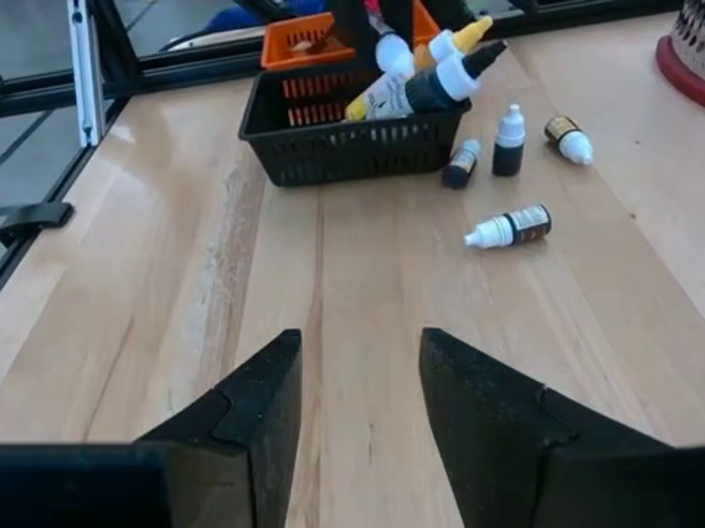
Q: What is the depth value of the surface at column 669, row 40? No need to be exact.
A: Approximately 432 mm.
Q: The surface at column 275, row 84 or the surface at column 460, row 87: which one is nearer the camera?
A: The surface at column 460, row 87.
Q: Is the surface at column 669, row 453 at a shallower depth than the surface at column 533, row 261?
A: Yes.
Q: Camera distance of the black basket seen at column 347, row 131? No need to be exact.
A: Roughly 324 mm.
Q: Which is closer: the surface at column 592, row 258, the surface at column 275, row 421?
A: It's the surface at column 275, row 421.
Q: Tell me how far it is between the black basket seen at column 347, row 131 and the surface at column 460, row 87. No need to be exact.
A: It's about 76 mm.
